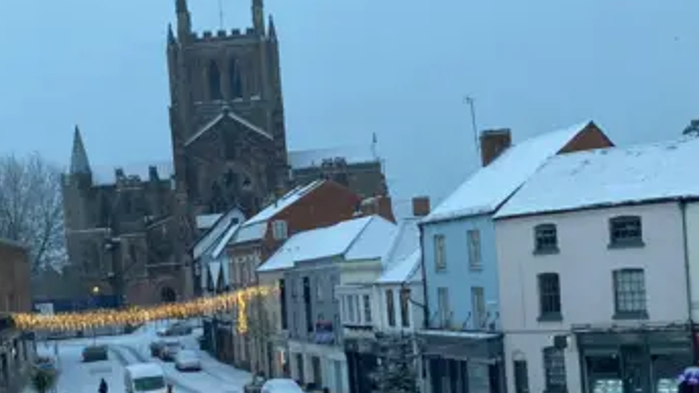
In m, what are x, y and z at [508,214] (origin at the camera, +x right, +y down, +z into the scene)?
(5.32, 0.63, 40.40)

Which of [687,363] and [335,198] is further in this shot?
[335,198]

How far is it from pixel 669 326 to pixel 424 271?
11829 mm

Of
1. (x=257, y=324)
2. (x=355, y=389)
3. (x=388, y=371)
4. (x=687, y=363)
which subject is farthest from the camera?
(x=257, y=324)

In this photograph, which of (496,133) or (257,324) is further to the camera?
(257,324)

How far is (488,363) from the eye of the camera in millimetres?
41360

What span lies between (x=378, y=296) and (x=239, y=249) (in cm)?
2590

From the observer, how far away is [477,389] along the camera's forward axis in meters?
42.6

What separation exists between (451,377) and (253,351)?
27857 millimetres

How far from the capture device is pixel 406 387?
1629 inches

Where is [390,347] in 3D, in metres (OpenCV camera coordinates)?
(1.64, 6.12, 47.98)

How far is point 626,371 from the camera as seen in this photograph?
3801 centimetres

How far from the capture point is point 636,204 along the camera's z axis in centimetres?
3781

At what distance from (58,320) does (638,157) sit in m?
29.6

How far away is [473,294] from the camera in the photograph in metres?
42.8

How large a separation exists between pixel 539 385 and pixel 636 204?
22.7ft

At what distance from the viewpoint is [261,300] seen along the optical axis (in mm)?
67438

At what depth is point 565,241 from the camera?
3919 cm

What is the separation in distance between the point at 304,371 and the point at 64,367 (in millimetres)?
23459

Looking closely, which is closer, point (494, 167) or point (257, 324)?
point (494, 167)

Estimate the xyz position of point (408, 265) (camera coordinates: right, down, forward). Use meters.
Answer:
(2.41, 2.86, 48.94)

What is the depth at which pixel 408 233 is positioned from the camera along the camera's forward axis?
2111 inches

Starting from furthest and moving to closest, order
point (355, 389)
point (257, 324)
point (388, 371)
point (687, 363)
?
point (257, 324), point (355, 389), point (388, 371), point (687, 363)
